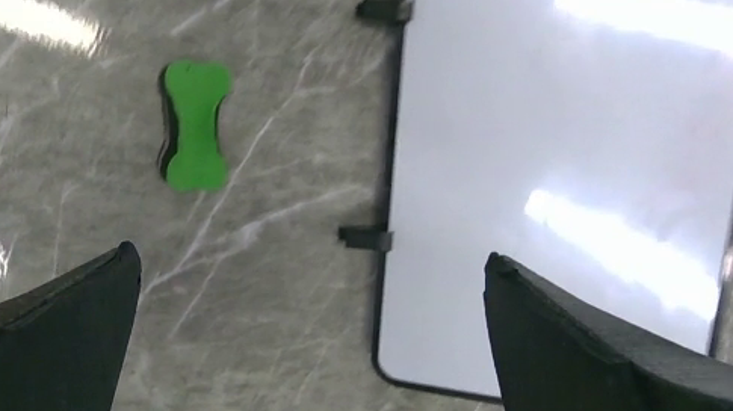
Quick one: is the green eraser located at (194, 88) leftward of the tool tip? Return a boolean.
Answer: True
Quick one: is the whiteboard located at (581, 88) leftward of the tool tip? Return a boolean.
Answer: False
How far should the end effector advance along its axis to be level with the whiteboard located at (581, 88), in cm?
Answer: 19.3
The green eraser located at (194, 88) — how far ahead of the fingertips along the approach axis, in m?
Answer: 0.177
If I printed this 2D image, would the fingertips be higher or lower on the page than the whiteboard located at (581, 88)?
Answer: Lower
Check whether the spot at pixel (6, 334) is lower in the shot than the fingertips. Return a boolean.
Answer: True
